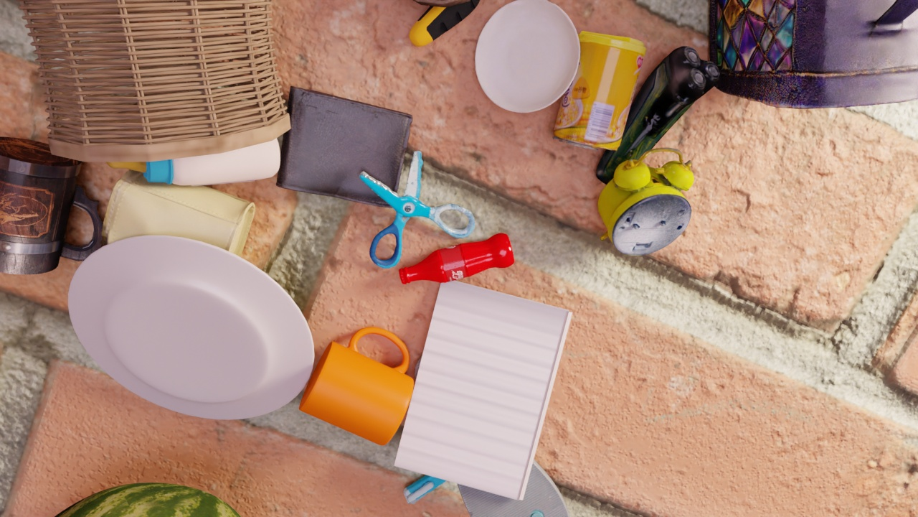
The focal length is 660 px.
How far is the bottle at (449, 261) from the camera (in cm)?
68.5
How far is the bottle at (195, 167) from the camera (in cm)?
60.1
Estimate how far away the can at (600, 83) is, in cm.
63.4
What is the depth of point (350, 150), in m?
0.634
